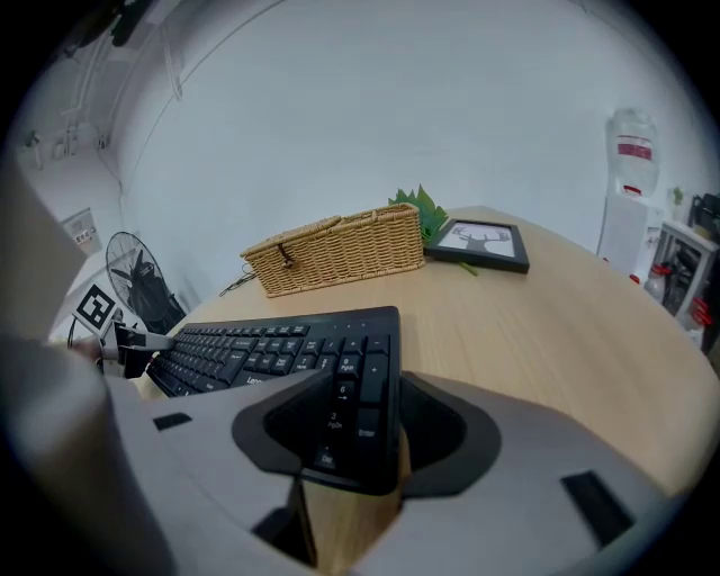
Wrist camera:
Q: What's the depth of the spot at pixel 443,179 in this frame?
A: Approximately 533 millimeters.
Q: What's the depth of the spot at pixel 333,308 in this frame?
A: Approximately 218 millimeters.
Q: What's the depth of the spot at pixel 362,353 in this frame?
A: Approximately 121 millimeters.
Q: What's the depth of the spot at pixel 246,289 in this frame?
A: Approximately 404 millimeters.
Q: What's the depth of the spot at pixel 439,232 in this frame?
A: Approximately 293 millimeters.
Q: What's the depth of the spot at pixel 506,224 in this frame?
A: Approximately 278 millimeters.
